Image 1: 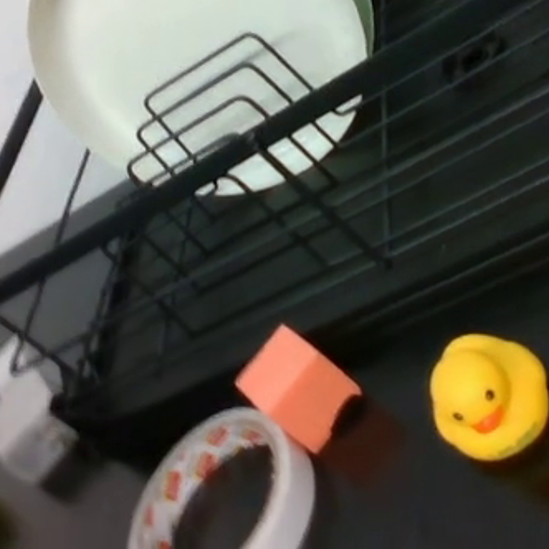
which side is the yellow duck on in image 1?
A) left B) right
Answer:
B
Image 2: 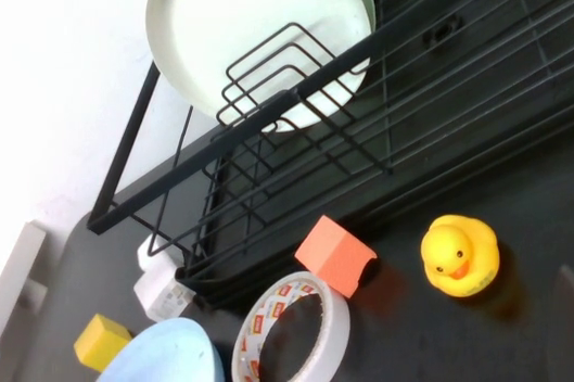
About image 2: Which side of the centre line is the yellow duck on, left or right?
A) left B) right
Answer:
B
